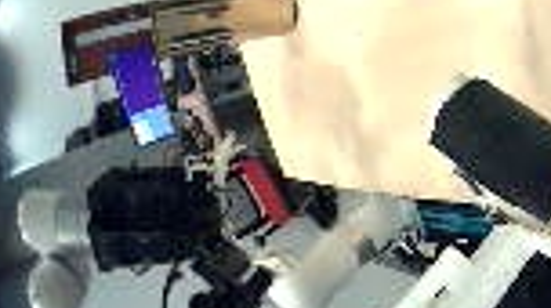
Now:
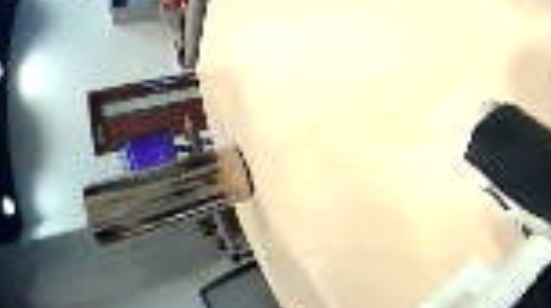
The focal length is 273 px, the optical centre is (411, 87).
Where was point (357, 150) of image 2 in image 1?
out of view
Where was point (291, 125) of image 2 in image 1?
out of view
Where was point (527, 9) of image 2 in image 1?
out of view
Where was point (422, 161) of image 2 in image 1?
out of view
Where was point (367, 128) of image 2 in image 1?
out of view
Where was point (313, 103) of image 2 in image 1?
out of view
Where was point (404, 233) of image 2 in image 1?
out of view
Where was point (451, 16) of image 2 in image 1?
out of view
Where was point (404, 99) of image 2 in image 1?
out of view
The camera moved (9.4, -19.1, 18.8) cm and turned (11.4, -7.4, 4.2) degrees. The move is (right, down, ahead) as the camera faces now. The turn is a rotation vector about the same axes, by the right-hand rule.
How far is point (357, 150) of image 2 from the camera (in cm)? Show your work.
In image 1: out of view, so can't triangulate
Estimated depth ≈ 18.3 cm
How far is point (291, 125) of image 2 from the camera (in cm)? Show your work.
In image 1: out of view, so can't triangulate
Estimated depth ≈ 25.0 cm
